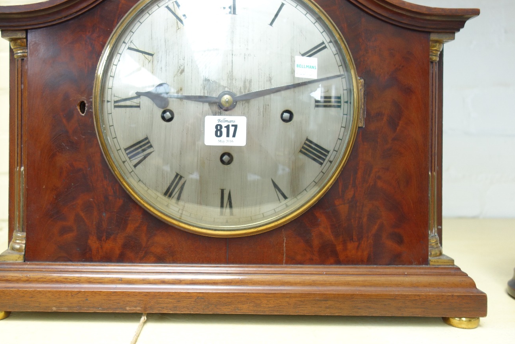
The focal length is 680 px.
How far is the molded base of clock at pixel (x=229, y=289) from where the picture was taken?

approx. 50.3 centimeters

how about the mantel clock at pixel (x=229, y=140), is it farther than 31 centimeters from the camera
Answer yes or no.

yes

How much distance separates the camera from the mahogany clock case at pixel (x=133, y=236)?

approx. 52.1 centimeters

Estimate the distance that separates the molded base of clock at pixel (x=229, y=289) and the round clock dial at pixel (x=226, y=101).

approx. 13.9 centimeters

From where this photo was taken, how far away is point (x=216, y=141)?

approx. 51.6 centimeters

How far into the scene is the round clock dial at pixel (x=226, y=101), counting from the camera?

approx. 51.2 centimeters

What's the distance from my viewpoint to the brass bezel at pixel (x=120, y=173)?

approx. 51.7 centimeters

